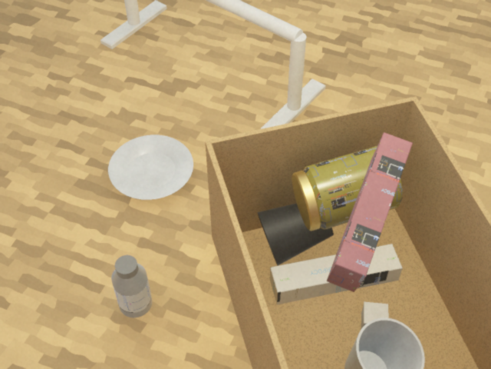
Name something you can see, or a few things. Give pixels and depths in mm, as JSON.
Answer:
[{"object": "jar", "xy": [334, 189], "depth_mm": 908}, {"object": "cup", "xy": [289, 232], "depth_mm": 979}]

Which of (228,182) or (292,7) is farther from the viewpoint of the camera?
(292,7)

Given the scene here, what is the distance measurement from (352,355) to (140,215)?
41.6 centimetres

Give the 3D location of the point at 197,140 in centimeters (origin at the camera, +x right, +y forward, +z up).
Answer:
(-8.3, 122.0, 7.7)

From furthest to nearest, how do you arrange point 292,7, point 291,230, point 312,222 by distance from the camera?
point 292,7
point 291,230
point 312,222

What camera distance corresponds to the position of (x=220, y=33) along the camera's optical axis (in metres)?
1.401

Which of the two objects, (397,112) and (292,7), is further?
(292,7)

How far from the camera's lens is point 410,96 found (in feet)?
4.219

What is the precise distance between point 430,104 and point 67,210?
66.4 cm

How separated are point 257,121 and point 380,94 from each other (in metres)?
0.236

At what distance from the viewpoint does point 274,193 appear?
1.039 m

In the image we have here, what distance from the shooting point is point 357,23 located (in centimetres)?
141.9

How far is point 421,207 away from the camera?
1.018 m

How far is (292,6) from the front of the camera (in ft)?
4.773

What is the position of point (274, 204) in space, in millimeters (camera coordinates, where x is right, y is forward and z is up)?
(43, 1061, -31)

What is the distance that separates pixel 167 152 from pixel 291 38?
28.1cm

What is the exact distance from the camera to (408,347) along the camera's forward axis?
2.961 ft

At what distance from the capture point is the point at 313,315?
1.002 meters
